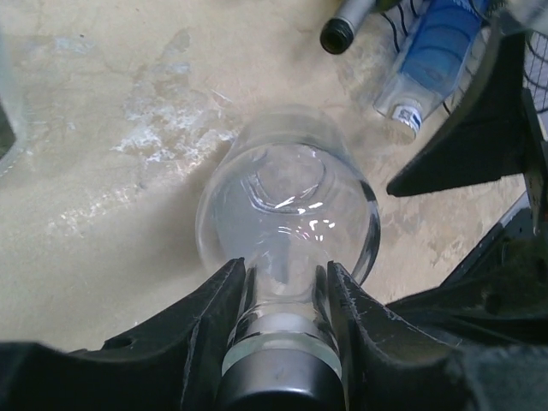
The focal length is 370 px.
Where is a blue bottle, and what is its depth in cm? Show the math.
Pixel: (421, 83)
Edges: (407, 43), (460, 73)
Apparent span = √((460 − 407)² + (73 − 43)²) = 61 px
Real span ≈ 5.9 cm
Distance = focal length × real span / apparent span = 370 × 5.9 / 61 = 35.8 cm
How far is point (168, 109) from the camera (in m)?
0.283
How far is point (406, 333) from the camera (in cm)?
7.9
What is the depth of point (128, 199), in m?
0.259
